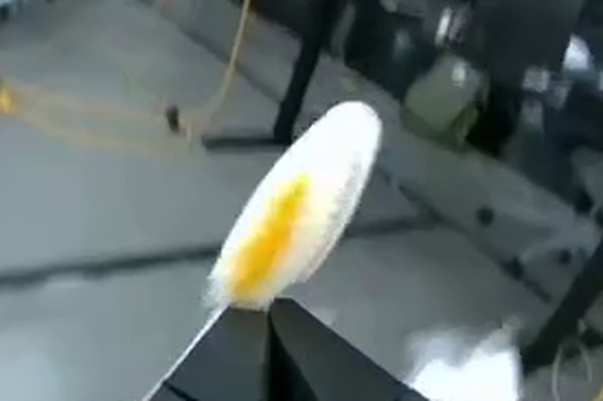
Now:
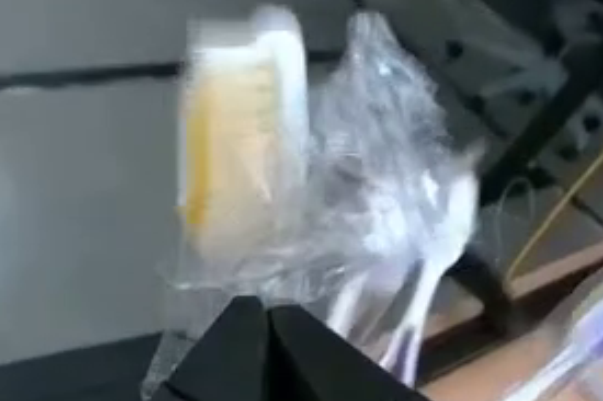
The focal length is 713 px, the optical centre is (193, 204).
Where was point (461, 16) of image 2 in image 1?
[488, 183]
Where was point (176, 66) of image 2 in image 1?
[214, 249]
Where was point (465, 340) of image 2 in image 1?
out of view
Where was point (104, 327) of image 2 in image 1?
out of view
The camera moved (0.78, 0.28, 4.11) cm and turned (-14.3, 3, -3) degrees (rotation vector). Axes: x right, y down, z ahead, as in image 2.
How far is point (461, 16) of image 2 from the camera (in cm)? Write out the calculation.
Same point in image 1: (488, 183)
Lens distortion: small
With the camera's turn undone = (488, 183) rotated by (14.3, -3, 3) degrees = (460, 17)
Parallax in x = 460 - 461 = -1 px, too small to triangulate
Depth ≈ 320.7 cm
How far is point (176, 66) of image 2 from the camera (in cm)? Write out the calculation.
Same point in image 1: (214, 249)
Lens distortion: small
With the camera's turn undone = (214, 249) rotated by (14.3, -3, 3) degrees = (179, 70)
Parallax in y = 70 - 66 = 4 px, too small to triangulate
Depth ≈ 213.0 cm
